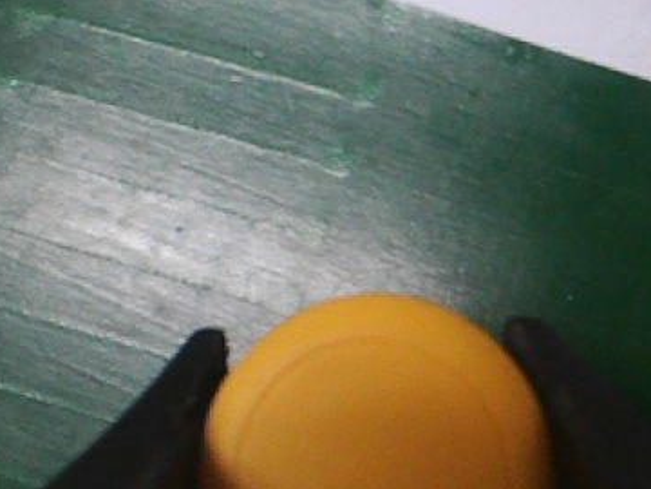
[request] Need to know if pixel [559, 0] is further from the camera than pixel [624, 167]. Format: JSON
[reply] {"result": true}
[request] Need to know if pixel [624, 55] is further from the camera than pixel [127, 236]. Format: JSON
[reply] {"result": true}
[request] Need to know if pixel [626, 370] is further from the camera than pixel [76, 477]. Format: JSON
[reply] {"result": true}
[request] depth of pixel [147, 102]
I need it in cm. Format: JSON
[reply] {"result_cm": 17.7}
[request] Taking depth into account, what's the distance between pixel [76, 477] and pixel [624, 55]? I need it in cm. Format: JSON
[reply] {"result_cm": 19.7}
